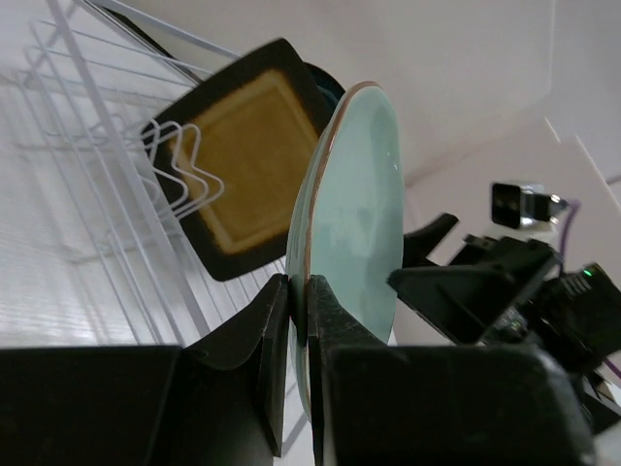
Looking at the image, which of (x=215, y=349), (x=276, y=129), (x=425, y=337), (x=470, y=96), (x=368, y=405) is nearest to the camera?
(x=368, y=405)

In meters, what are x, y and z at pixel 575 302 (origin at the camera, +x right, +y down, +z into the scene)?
(0.220, 0.053, 0.315)

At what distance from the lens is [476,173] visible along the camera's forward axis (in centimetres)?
97.1

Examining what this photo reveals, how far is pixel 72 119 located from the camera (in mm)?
377

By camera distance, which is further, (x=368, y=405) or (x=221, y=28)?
(x=221, y=28)

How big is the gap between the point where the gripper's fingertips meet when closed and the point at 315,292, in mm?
31

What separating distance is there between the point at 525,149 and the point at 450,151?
174mm

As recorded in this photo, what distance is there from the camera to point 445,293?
27.2 cm

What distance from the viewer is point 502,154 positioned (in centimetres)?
94.2

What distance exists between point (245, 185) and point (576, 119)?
3.124 ft

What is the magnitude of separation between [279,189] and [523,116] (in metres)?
0.802

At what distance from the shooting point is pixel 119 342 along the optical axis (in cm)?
33.2

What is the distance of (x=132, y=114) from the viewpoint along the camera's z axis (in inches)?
17.91

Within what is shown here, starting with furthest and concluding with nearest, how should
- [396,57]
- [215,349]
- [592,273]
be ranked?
[396,57], [592,273], [215,349]

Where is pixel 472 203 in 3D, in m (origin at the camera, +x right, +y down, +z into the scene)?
(0.403, -0.089, 0.961)

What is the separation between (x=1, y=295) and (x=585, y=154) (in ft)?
3.389

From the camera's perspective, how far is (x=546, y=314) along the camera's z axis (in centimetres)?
32.5

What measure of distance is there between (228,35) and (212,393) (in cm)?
62.1

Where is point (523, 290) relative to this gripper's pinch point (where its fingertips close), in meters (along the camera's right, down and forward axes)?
(0.159, 0.022, 0.126)

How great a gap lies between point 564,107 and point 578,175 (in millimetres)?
198

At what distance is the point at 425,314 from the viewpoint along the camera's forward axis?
0.274 m

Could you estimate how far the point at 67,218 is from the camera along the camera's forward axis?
0.333 meters

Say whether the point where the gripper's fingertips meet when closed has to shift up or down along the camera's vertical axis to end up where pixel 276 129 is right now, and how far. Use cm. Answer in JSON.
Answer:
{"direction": "up", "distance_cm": 12.8}

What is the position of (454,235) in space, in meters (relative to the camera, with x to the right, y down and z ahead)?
(0.362, -0.008, 0.970)

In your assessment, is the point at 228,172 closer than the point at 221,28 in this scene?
Yes

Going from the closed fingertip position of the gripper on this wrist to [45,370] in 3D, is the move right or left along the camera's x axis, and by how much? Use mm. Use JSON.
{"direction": "left", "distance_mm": 18}

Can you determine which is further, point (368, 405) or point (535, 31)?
point (535, 31)
